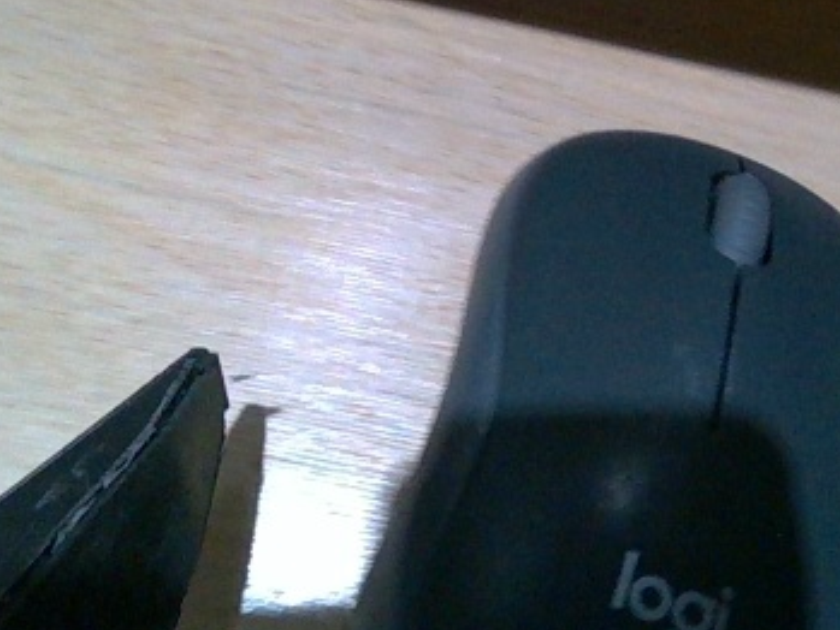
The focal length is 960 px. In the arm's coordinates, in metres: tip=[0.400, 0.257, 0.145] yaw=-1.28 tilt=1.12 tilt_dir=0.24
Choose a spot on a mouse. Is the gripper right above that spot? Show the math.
Mouse: pixel (672, 429)
Spot straight below the gripper: (603, 389)
Gap right in the image ≈ 0.006 m
Gap up in the image ≈ -0.005 m
Image right, in the arm's axes = (cos(yaw), sin(yaw)) = (cos(-1.28), sin(-1.28)) = (0.287, -0.958)
Image up, in the arm's axes = (-sin(yaw), cos(yaw)) = (0.958, 0.287)
Move = gap right * image right + gap up * image up = 0.006 * (0.287, -0.958) + (-0.005) * (0.958, 0.287) = (-0.003, -0.007) m
Goal = tip + move = (0.400, 0.257) + (-0.003, -0.007) = (0.397, 0.250) m
Length of the move = sqrt((-0.003)^2 + (-0.007)^2) = 0.008 m
Lined up (within 0.02 m)? 0.008 < 0.02, so yes
